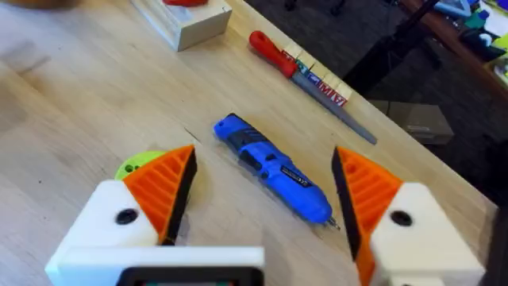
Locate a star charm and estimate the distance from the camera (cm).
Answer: Star charm not found.
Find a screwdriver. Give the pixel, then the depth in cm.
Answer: (272, 165), 39.9 centimetres
